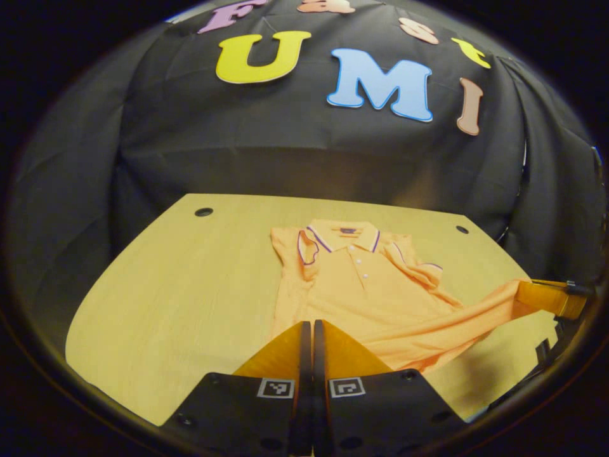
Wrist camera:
[request] Along the camera's depth axis, how much farther is the surface at (377, 343) than the surface at (365, 353)? Answer in a sentence.
[reply] It's 12.9 cm farther away.
[request] Along the camera's depth axis, how much farther is the surface at (283, 132) than the surface at (295, 351)? Answer in a sentence.
[reply] It's 49.5 cm farther away.
[request] Tell me if the surface at (427, 214) is nearer to the camera than 50 cm.
[reply] No
[request] What's the camera depth reading for the surface at (370, 168)? Tell me briefly.
[reply] Approximately 64.5 cm.
[request] Estimate the camera's range to the surface at (236, 164). Tell me briefly.
[reply] Estimated at 65.1 cm.
[request] How far does the surface at (236, 164) sit from the surface at (365, 353)? Tell me briefly.
[reply] ~70.9 cm
[request] dist the surface at (377, 343) to the surface at (370, 168)? Tell me briefly.
[reply] Close to 60.6 cm.
